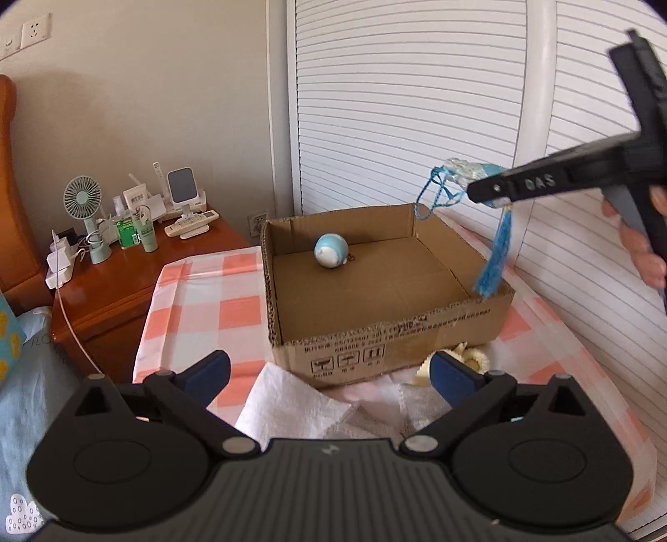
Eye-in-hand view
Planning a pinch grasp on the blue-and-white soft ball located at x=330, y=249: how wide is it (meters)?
0.048
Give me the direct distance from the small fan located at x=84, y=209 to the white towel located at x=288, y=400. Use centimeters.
65.0
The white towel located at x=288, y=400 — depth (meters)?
0.253
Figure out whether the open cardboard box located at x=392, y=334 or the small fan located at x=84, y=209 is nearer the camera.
open cardboard box
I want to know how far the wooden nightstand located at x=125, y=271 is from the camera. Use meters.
0.560
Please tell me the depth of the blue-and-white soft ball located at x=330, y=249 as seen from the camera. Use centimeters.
41.3
